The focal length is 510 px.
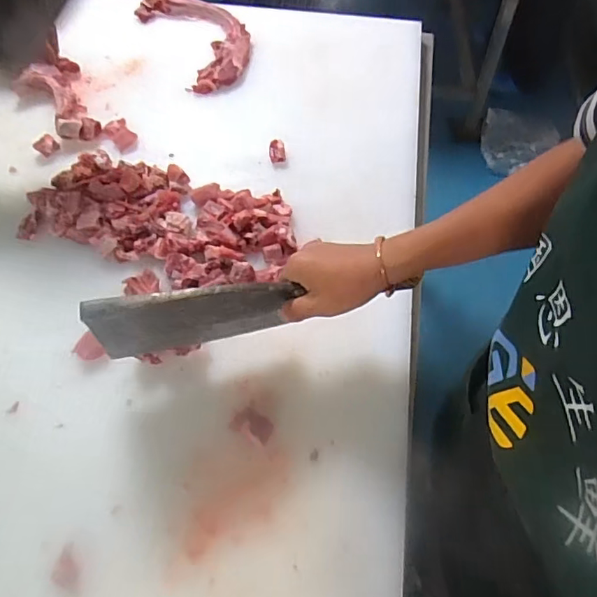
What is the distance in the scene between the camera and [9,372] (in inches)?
24.94

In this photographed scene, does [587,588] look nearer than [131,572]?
Yes

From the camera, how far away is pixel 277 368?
24.34 inches

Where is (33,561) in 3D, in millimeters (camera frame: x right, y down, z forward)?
(-257, 253, 551)

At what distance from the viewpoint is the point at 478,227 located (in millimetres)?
459

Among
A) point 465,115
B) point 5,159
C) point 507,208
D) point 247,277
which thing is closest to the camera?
point 507,208

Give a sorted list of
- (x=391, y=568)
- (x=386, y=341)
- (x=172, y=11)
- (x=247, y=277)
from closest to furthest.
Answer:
(x=391, y=568) → (x=386, y=341) → (x=247, y=277) → (x=172, y=11)

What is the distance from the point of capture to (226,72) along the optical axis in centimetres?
82.9

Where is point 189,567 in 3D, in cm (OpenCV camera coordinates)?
(-10.5, 26.5, 54.9)

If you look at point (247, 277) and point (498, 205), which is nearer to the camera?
point (498, 205)

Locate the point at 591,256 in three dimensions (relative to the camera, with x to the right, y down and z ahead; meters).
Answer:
(0.153, -0.023, 0.251)

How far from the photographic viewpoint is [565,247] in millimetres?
279

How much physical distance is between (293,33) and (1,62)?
1.521 ft

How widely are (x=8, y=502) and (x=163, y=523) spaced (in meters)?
0.16

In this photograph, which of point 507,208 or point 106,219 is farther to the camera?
point 106,219

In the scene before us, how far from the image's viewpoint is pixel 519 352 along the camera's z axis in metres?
0.31

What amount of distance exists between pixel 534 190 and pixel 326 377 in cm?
31.1

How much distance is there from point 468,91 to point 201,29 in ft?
3.89

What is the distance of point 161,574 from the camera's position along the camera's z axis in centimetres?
54.7

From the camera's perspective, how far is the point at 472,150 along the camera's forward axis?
5.592 feet

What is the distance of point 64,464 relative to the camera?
588mm

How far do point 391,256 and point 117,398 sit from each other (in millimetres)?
360

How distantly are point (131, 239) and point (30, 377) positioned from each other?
20.1cm
